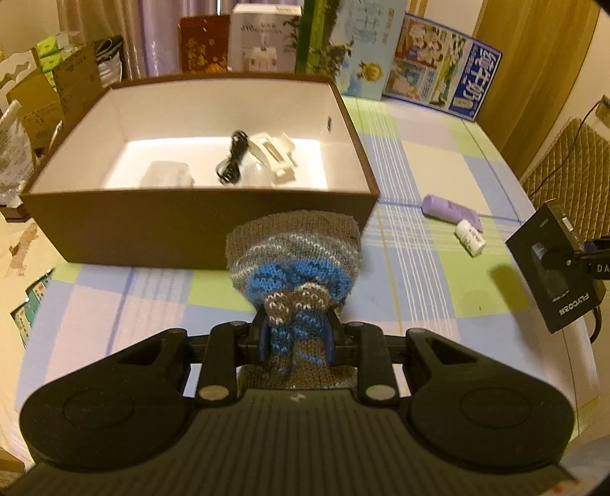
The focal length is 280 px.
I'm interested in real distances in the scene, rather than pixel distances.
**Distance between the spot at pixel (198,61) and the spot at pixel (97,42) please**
114.6 cm

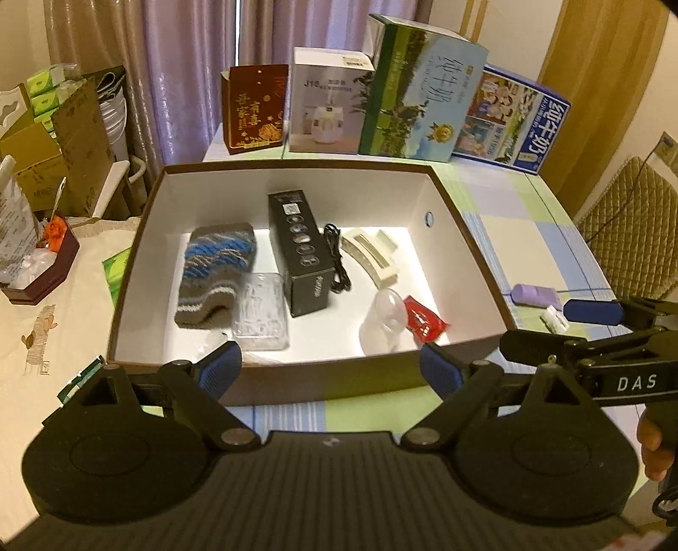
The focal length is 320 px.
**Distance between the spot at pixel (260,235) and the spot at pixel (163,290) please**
15.8 cm

